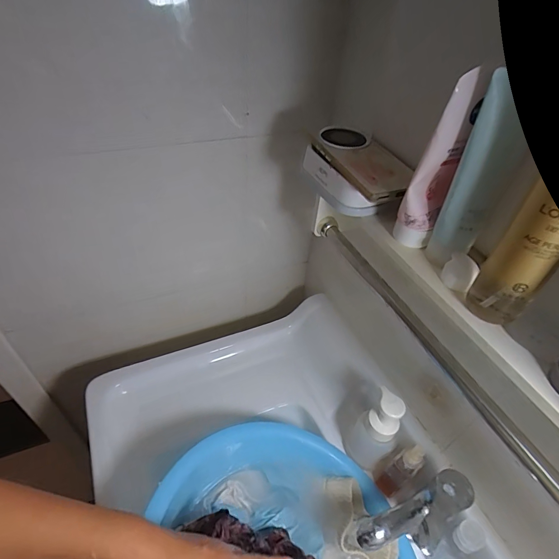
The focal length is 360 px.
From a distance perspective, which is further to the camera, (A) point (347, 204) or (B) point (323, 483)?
(B) point (323, 483)

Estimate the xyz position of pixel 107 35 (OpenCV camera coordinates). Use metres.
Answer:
(-0.192, -0.274, 0.398)

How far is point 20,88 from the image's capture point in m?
0.471

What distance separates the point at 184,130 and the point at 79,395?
62.1cm

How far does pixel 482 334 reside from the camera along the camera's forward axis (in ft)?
0.987

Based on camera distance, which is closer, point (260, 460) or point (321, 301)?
point (260, 460)

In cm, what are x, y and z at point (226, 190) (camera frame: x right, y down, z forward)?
(-8.9, -14.9, 59.3)

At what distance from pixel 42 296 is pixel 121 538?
44.2cm

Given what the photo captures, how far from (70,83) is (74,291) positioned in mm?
329

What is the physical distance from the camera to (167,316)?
0.749 m

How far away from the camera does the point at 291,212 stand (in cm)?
68.3

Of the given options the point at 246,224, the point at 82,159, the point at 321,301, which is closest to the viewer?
the point at 82,159

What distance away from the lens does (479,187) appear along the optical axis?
0.967ft

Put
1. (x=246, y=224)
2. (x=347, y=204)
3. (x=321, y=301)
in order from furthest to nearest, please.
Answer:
(x=321, y=301)
(x=246, y=224)
(x=347, y=204)

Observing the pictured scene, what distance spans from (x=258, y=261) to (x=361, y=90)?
366 millimetres

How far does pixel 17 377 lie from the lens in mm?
699

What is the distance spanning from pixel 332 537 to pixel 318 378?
0.809 feet

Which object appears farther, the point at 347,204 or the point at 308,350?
the point at 308,350

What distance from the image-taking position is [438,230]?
13.42 inches

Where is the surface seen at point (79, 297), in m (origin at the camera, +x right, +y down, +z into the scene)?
(-0.358, 0.033, 0.636)

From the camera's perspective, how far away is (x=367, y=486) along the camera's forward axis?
21.41 inches

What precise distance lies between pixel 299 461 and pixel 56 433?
60.1 cm

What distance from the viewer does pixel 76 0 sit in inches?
12.41
